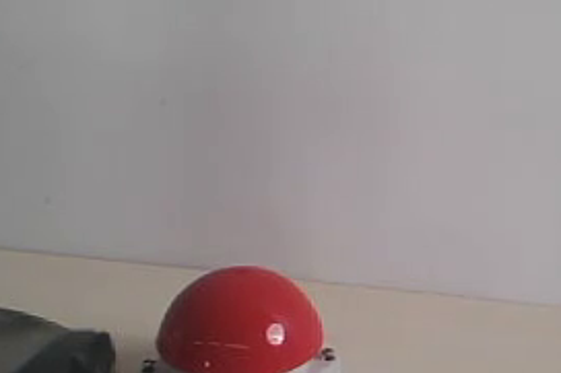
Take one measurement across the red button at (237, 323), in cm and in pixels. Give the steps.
Real span ≈ 8.5 cm
Edges: (161, 323), (320, 323)
Span in pixels = 320 − 161 = 159 px
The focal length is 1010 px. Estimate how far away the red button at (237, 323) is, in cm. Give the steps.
Depth = focal length × real span ÷ span in pixels = 1010 × 8.5 ÷ 159 = 54.0 cm
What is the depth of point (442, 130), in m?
0.68
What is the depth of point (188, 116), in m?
0.71
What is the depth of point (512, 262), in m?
0.70
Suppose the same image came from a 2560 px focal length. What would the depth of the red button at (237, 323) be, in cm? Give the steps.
Depth = focal length × real span ÷ span in pixels = 2560 × 8.5 ÷ 159 = 136.9 cm
